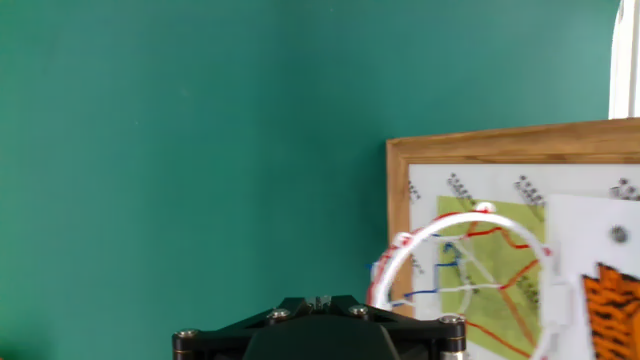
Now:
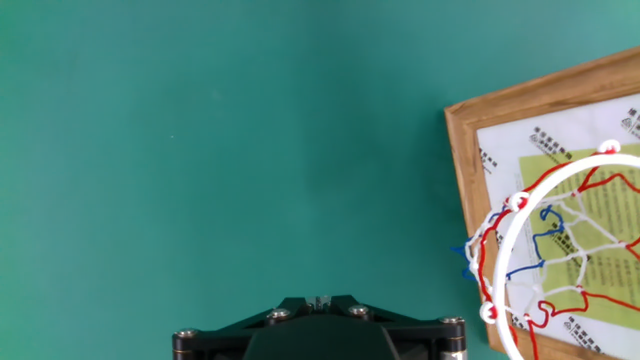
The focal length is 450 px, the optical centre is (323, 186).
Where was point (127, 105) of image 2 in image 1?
[98, 86]
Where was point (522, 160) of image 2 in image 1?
[439, 198]
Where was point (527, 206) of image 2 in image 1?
[411, 245]
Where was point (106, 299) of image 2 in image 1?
[50, 261]
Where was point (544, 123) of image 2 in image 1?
[459, 171]
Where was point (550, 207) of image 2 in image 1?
[450, 244]
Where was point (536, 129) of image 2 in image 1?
[452, 175]
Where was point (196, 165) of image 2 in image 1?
[154, 152]
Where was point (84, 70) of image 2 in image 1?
[62, 46]
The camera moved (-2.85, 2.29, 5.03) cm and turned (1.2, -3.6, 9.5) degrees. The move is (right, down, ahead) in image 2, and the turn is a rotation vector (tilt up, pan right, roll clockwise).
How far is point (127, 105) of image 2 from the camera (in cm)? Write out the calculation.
In image 1: (98, 86)
Lens distortion: small
With the camera's turn undone = (98, 86) rotated by (-1.2, 3.6, -9.5) degrees = (121, 133)
Parallax in y = 133 - 105 = 28 px
Pixels from centre = 133 - 186 = -53 px
Depth = (focal length * move down - pixels from centre * move ahead) / parallax = (450 * 2.29 - (-53) * 5.03) / 28 = (1030.5 - (-266.59)) / 28 = 1297.09 / 28 = 46.3 cm
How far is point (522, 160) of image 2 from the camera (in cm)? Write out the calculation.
In image 1: (439, 198)
Lens distortion: small
With the camera's turn undone = (439, 198) rotated by (-1.2, 3.6, -9.5) degrees = (471, 186)
Parallax in x = 471 - 522 = -51 px
Pixels from centre = 471 - 323 = 148 px
Depth = (focal length * move right - pixels from centre * move ahead) / parallax = (450 * (-2.85) - 148 * 5.03) / (-51) = (-1282.5 - 744.44) / (-51) = -2026.94 / (-51) = 39.7 cm
